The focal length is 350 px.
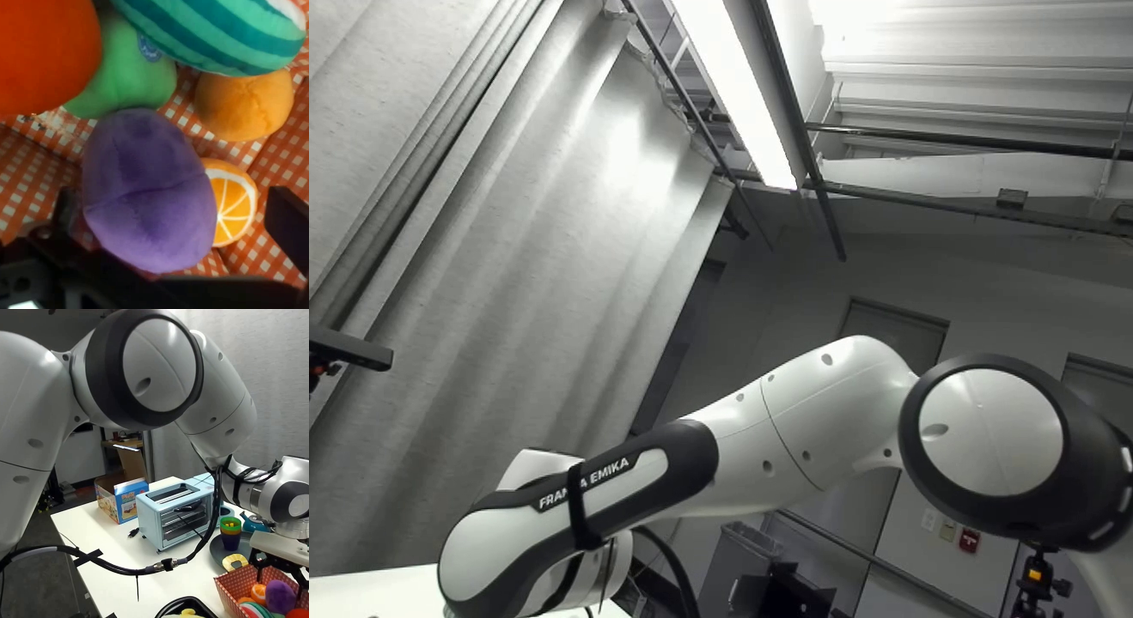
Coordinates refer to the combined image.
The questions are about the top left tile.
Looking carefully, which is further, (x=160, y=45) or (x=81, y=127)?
(x=81, y=127)

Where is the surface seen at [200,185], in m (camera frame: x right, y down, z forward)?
(0.019, 0.013, 0.152)

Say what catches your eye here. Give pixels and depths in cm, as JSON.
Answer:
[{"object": "green plush", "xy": [124, 70], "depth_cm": 16.9}, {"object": "purple plum-shaped plush", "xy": [149, 185], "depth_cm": 14.4}]

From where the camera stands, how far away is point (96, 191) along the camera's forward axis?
15.0 cm

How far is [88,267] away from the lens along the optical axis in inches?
3.52

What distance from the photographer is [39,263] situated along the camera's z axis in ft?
0.343

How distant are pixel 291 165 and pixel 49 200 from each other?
15.3 cm

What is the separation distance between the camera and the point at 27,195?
0.179 meters

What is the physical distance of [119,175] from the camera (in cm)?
14.8

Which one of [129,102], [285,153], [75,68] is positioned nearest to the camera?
[75,68]

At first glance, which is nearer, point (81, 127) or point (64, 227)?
point (64, 227)

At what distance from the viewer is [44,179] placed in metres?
0.201

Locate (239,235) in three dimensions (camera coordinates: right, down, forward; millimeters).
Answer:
(51, 49, 225)

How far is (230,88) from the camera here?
21.0 cm

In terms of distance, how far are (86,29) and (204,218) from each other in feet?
0.289

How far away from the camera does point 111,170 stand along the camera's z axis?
15.2 cm

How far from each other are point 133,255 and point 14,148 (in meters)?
0.112

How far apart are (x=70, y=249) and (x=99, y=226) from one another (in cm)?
4.2
